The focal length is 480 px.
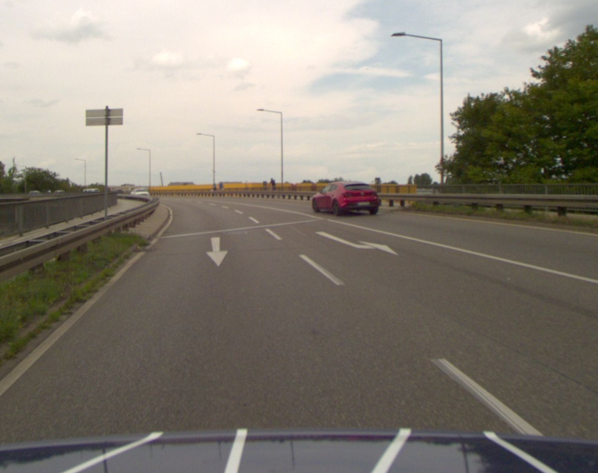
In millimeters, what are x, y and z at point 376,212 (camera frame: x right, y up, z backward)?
(2658, 931, -17980)

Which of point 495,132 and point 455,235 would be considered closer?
point 455,235

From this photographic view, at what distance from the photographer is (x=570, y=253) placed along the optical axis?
882 cm

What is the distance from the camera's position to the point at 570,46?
26.3m

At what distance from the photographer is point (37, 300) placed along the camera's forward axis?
5.77m

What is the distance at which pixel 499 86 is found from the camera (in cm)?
2650

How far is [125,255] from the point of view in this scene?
35.4 feet

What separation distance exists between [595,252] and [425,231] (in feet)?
12.3

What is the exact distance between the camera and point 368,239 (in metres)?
10.9

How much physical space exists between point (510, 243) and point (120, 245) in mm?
8638

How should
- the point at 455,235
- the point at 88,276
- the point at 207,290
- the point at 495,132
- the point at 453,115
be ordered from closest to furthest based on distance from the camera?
the point at 207,290 → the point at 88,276 → the point at 455,235 → the point at 495,132 → the point at 453,115

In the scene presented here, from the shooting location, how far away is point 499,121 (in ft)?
87.6

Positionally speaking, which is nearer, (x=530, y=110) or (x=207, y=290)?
(x=207, y=290)

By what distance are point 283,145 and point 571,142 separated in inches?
1094

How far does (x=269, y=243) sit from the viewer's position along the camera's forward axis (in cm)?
1075

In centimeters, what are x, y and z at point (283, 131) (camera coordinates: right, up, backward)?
(-189, 1059, -4807)

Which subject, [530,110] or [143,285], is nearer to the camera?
[143,285]

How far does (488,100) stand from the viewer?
2484 cm

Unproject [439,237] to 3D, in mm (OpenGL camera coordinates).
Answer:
(2979, 8, -11101)

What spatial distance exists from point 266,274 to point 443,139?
19.0 m

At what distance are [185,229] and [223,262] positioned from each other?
7.91m

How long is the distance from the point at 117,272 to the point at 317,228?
19.4ft

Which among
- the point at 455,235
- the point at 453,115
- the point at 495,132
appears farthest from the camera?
the point at 453,115
